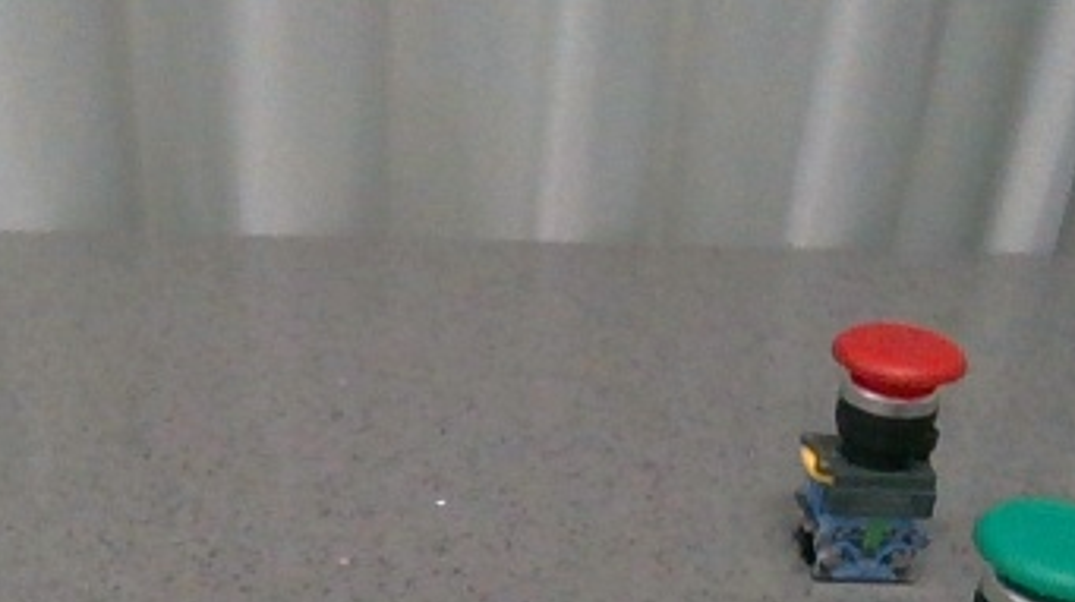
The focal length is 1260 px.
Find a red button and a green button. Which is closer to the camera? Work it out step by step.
Red button: at (900, 360), depth ≈ 36.3 cm
Green button: at (1054, 549), depth ≈ 27.0 cm
Depths: 27.0 < 36.3
Answer: green button
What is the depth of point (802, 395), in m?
0.519
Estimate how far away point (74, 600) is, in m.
0.387
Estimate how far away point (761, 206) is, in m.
0.692
